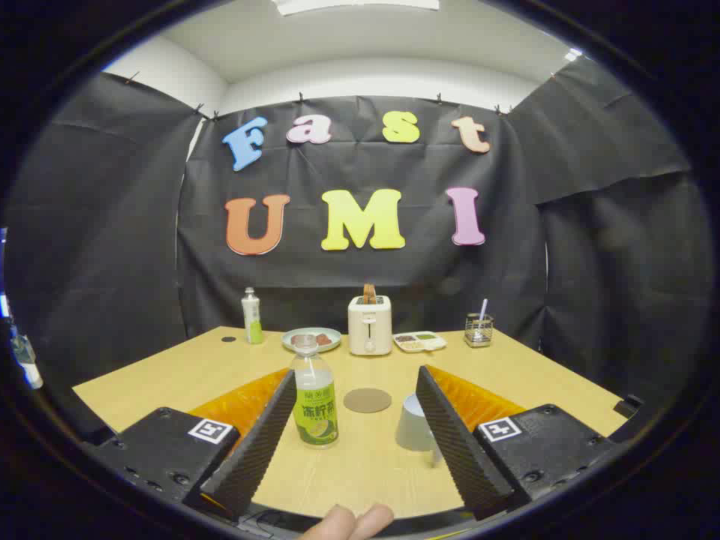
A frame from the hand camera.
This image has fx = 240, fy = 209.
Measure how far the spot at column 268, row 308 and the counter @ column 172, row 374 are from each other. [centimetres] Tell me briefly.
I'd say 58.2cm.
Is the camera more than 20cm away from the counter @ column 172, row 374?
Yep
Does the spot at column 345, row 358 sit beyond the 100cm mark from the camera?
Nope
Tell me how much more distant the spot at column 163, row 248 is than the spot at column 250, row 358. [centimetres] Tell me briefly.
26.5cm more distance.
